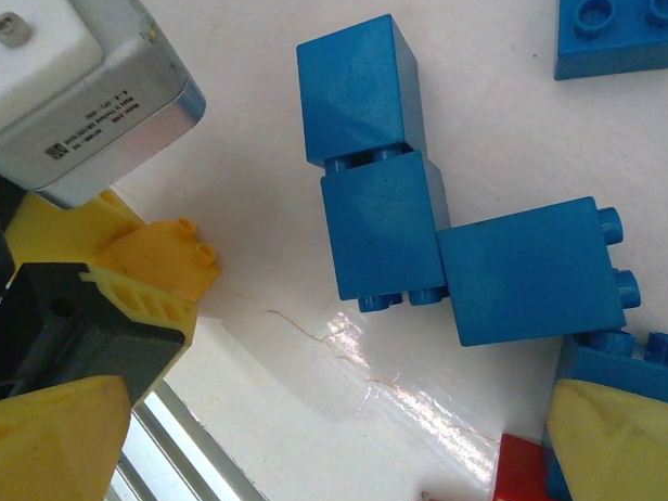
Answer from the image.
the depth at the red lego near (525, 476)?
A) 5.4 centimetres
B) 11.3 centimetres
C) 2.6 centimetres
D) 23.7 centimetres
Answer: B) 11.3 centimetres
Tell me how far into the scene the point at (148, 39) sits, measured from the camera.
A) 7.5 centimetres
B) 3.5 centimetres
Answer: A) 7.5 centimetres
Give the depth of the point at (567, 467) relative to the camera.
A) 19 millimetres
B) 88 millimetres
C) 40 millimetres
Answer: B) 88 millimetres
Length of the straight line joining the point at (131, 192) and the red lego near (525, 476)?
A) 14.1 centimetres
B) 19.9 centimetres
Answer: B) 19.9 centimetres
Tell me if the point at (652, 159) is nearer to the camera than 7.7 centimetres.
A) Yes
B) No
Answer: B) No
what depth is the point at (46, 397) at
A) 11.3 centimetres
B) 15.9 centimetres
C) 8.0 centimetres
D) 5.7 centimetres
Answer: C) 8.0 centimetres
